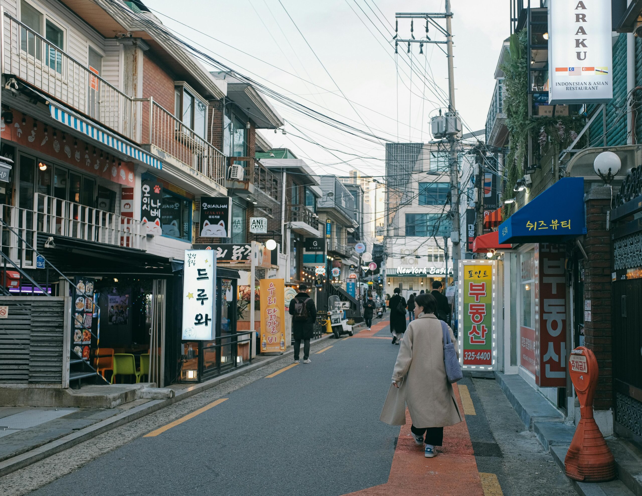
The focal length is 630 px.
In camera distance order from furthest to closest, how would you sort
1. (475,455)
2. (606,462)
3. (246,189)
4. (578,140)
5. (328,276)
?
1. (328,276)
2. (246,189)
3. (578,140)
4. (475,455)
5. (606,462)

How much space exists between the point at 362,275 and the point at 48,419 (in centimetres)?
5915

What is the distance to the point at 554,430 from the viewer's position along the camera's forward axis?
294 inches

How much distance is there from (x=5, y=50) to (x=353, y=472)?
31.1 ft

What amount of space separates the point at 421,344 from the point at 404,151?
192 ft

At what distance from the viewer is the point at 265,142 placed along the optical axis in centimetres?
3170

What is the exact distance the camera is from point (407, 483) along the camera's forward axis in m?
5.77

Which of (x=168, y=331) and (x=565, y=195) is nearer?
(x=565, y=195)

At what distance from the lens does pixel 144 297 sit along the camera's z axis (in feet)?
42.0

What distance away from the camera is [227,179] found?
2209cm

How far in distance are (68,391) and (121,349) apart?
11.1 ft

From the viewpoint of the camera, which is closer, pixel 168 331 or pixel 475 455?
pixel 475 455

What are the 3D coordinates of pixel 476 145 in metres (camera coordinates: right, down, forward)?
(5.58, -3.66, 22.56)

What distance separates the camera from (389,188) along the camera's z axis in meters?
73.2

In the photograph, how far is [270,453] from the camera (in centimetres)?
687

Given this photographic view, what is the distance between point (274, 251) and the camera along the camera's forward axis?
69.2ft

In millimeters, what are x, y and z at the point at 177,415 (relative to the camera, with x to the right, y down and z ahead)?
(-2103, 2453, 9227)

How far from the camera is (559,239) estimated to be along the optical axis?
831 cm

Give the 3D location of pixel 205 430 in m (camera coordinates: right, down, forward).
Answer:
(-1.47, 2.34, 8.03)

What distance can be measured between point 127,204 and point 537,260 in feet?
34.5

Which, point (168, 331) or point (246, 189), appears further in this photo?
point (246, 189)

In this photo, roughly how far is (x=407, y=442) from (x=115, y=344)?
7488mm

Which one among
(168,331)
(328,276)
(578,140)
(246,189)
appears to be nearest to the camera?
(578,140)
